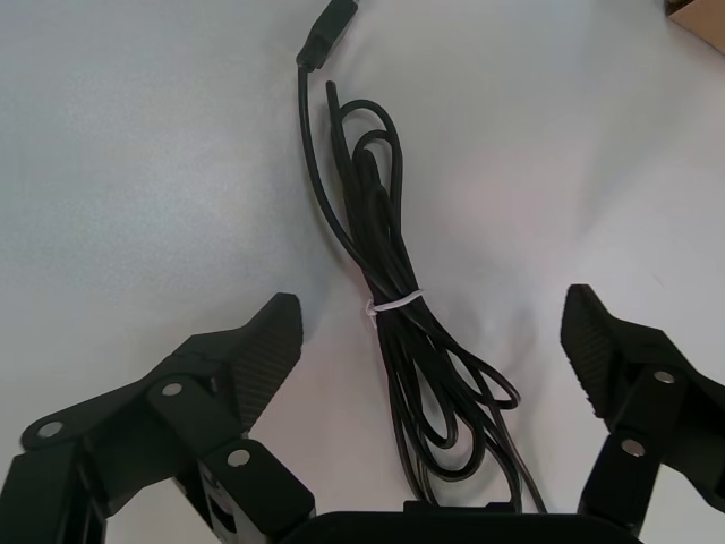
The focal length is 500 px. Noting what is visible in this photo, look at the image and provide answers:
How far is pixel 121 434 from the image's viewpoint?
0.318 feet

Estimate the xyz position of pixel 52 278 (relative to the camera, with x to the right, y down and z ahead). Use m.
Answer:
(-0.095, 0.002, 0.161)

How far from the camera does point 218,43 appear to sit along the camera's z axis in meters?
0.174

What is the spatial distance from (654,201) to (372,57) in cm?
13.3

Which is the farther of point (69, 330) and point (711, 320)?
point (711, 320)

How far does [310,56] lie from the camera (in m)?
0.172

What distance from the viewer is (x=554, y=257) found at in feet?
0.629

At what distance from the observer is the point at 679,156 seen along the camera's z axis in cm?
20.6

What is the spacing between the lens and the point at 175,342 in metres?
0.165

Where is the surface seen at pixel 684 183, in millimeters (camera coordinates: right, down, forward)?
(142, -39, 206)

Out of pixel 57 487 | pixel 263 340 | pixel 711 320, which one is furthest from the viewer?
pixel 711 320

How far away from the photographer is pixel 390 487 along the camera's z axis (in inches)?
6.90

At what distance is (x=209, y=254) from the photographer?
0.169 m

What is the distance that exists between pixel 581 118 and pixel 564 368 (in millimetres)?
103

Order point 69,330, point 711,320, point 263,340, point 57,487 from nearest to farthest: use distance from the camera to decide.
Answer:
point 57,487 < point 263,340 < point 69,330 < point 711,320

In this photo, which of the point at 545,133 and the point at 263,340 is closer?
the point at 263,340

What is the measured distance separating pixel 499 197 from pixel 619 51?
0.089 m

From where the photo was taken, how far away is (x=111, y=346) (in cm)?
16.2

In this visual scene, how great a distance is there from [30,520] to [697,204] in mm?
245

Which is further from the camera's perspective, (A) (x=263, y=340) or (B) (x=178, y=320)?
(B) (x=178, y=320)

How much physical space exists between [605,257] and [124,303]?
17.9 cm

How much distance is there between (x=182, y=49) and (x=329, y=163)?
2.39 inches

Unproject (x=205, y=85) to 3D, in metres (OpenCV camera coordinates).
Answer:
(-0.052, -0.063, 0.172)
